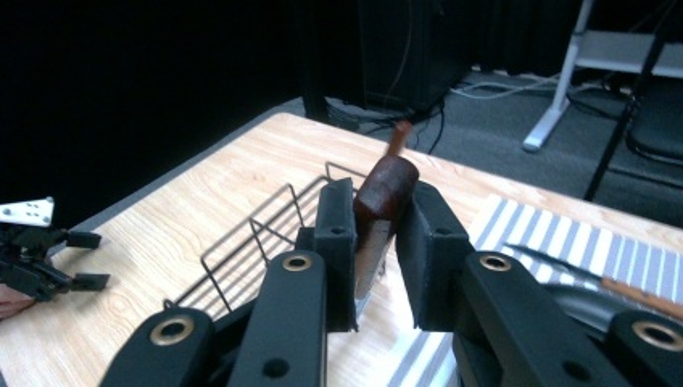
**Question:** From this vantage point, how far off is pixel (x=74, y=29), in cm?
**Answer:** about 104 centimeters

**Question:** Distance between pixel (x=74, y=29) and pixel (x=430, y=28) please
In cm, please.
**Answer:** about 135 centimeters

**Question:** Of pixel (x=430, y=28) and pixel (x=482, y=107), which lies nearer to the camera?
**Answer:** pixel (x=430, y=28)

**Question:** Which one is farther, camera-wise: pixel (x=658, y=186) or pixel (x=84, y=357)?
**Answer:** pixel (x=658, y=186)

